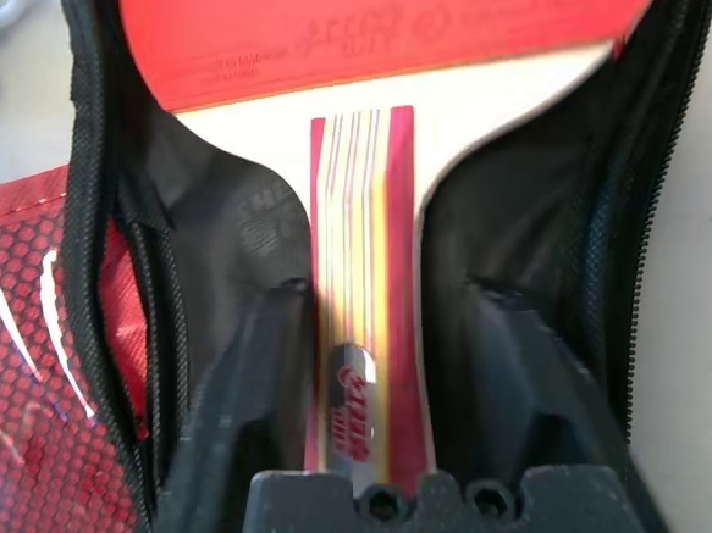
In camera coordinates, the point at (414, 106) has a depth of 106 millimetres.
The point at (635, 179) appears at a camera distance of 110 millimetres.
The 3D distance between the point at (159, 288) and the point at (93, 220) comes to 25 millimetres.
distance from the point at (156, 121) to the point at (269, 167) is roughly 36 millimetres
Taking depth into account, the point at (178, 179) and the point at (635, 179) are 114 millimetres apart.
